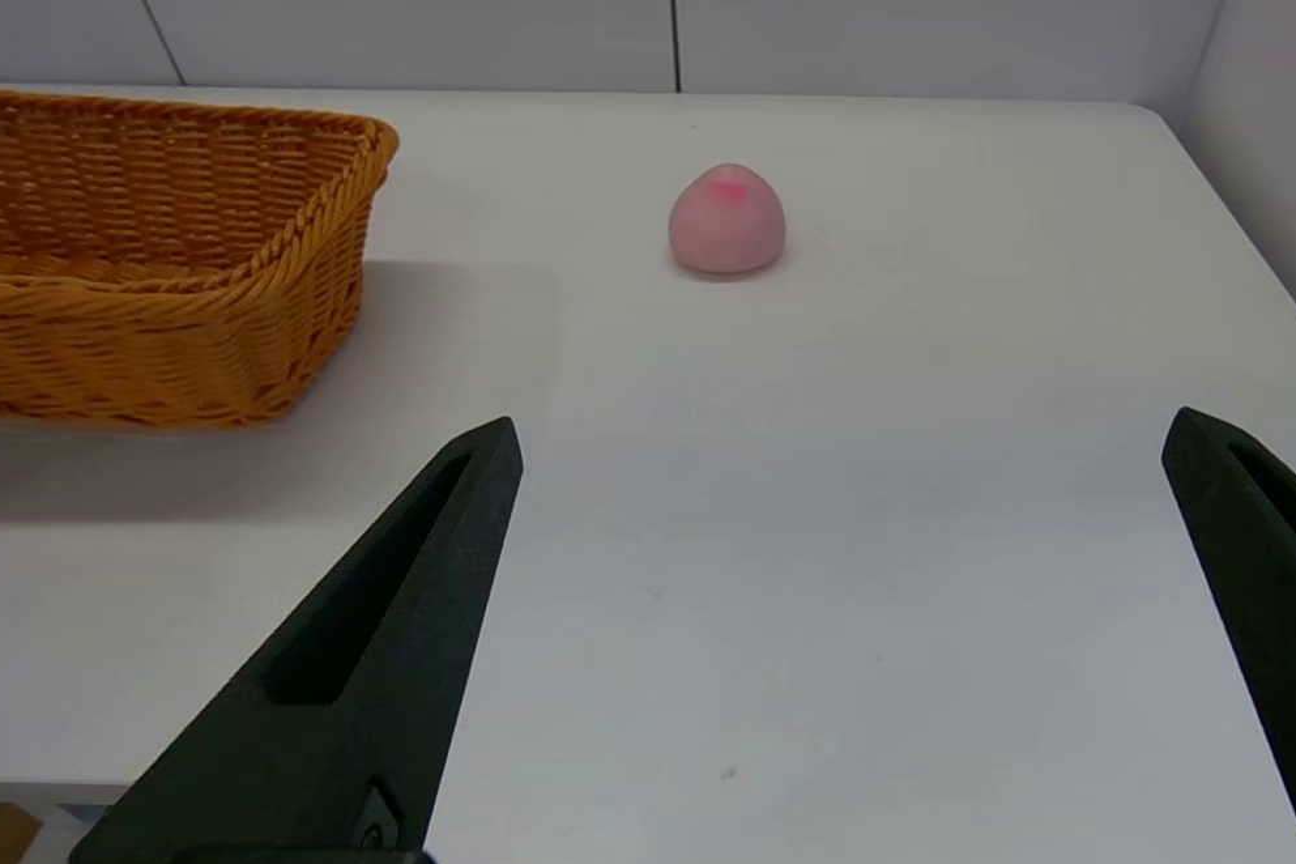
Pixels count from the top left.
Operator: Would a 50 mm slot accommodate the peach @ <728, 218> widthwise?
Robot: no
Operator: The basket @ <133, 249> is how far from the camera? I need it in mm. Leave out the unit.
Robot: 469
